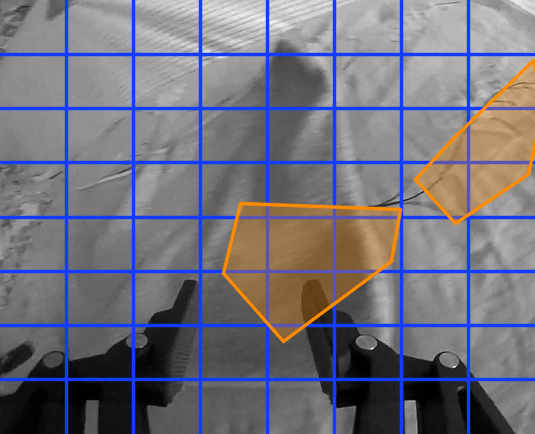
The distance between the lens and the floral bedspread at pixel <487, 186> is 5.3 in.
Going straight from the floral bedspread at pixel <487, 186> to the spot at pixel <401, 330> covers 3.9 in.
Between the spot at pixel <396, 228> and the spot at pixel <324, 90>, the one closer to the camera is the spot at pixel <396, 228>.
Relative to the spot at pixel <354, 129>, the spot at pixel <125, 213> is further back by 4.6 in.
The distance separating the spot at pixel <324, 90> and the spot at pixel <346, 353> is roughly 8.4 in.
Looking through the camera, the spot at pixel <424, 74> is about 8.2 in away.
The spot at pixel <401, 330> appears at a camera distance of 4.9 in.
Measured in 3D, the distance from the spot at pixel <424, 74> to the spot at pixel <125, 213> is 14.4 in.
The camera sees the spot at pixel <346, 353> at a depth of 2.9 in.
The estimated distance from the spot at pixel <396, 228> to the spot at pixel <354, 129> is 4.0 in.
